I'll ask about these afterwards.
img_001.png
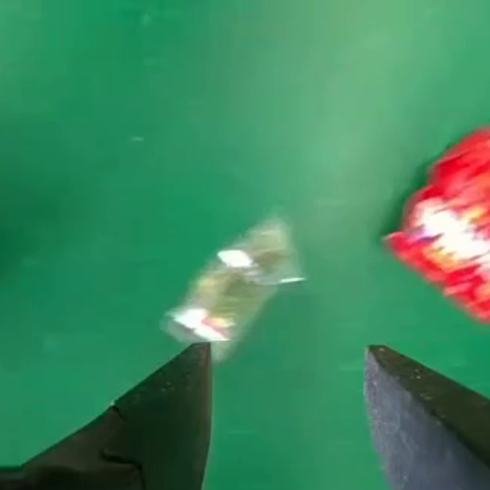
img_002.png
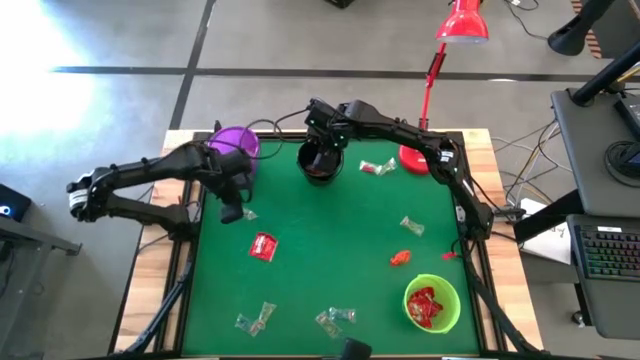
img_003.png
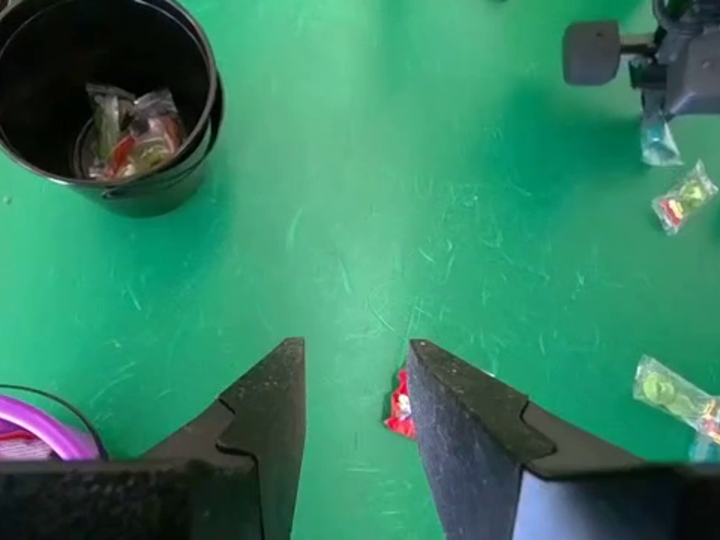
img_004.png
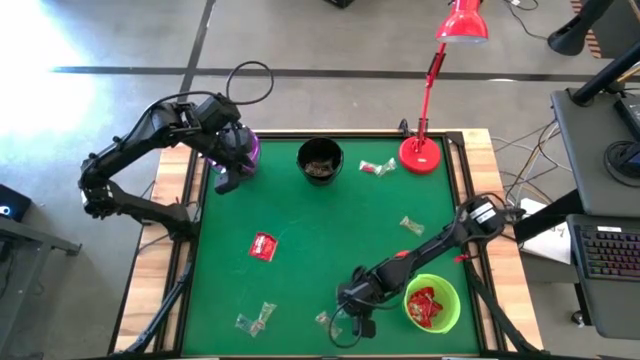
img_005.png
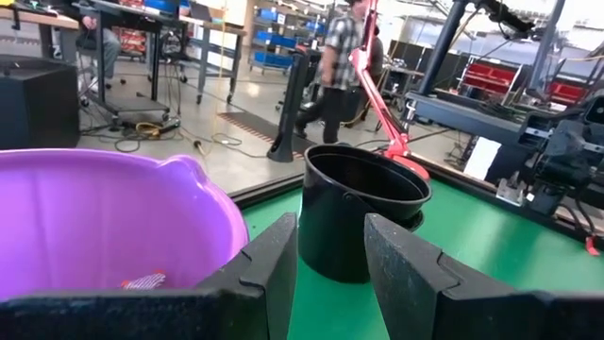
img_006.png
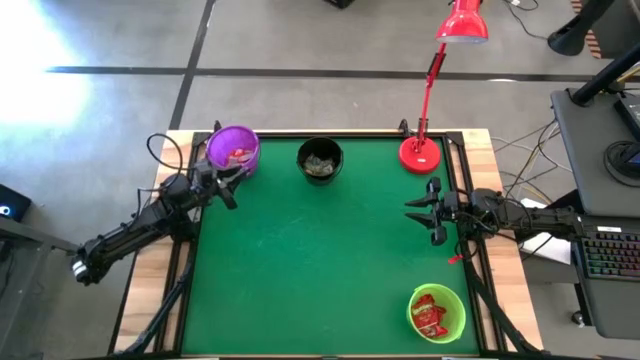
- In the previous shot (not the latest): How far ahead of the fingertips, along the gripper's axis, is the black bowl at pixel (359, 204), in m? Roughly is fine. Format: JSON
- {"result_m": 0.15}
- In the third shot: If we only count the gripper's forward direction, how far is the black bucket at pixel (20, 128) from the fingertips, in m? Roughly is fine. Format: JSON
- {"result_m": 0.25}
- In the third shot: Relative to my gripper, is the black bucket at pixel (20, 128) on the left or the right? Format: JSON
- {"result": "left"}
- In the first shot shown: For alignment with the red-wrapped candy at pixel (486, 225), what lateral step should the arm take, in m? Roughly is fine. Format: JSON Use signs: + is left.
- {"left_m": -0.10}
